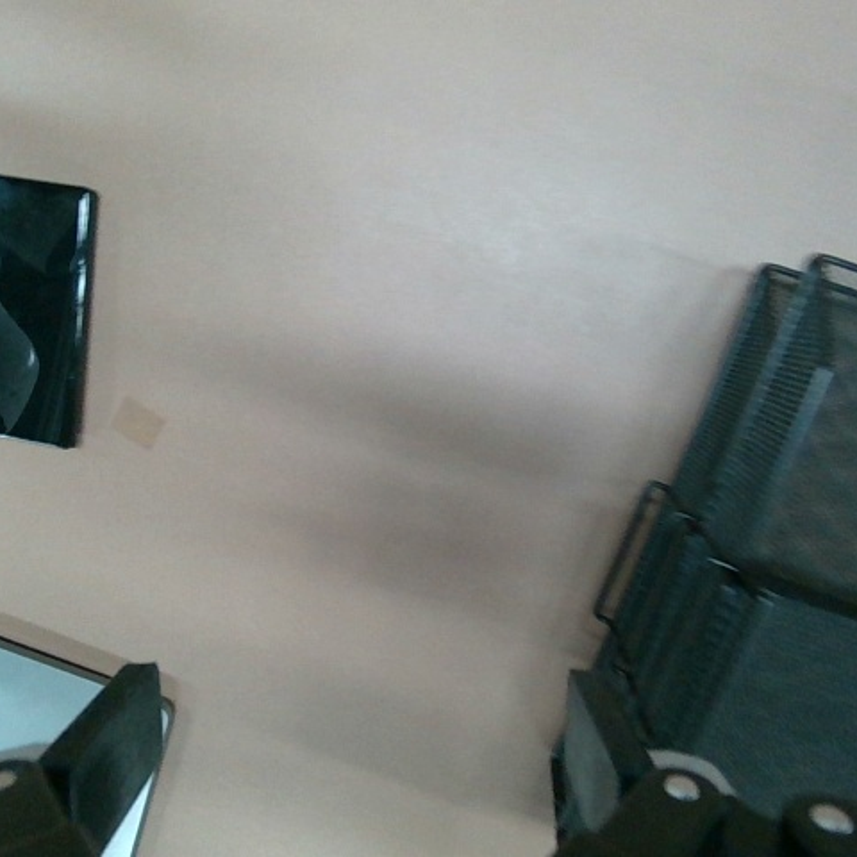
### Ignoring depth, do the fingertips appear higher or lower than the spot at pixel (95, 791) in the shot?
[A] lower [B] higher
B

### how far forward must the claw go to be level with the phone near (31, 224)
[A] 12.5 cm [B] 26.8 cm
B

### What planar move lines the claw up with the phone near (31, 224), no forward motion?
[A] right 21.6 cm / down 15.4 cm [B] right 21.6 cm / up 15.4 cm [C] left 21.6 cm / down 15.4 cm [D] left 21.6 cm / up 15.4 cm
D

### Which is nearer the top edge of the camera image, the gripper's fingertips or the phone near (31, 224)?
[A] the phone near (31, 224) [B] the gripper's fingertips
A

